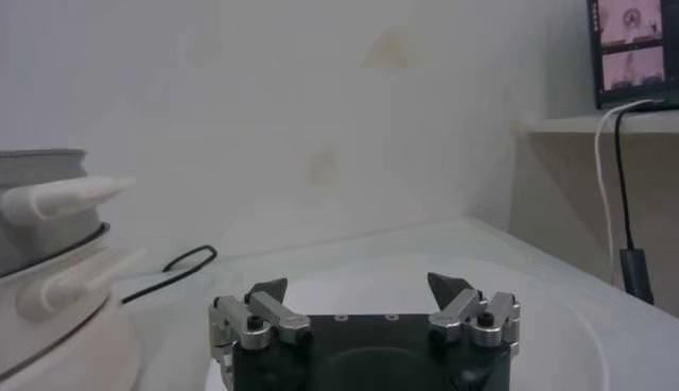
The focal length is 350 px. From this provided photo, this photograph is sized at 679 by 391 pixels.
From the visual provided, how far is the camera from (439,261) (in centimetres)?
42.4

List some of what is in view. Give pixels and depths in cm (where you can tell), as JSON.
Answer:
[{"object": "white plate", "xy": [552, 320], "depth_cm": 28.6}, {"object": "black cord", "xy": [185, 273]}]

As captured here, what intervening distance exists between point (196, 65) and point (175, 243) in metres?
0.315

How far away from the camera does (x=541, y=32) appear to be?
64.1cm

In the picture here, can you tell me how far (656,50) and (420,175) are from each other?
1.389 ft

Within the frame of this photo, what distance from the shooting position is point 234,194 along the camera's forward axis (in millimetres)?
631

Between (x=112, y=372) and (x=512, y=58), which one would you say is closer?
(x=112, y=372)

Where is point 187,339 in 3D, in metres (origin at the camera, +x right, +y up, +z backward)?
(-0.177, -0.157, -0.397)

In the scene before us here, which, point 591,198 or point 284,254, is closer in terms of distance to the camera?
point 284,254

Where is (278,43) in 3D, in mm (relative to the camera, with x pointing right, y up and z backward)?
(-109, 270, -592)

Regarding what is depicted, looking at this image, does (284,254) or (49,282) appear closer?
(49,282)

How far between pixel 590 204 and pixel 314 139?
57.7 centimetres

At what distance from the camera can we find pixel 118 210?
2.006ft

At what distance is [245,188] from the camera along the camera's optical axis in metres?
0.631

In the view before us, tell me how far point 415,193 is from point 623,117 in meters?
0.329

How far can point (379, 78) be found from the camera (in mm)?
622

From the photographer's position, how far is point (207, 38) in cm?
57.9

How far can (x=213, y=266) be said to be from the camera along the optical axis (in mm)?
618
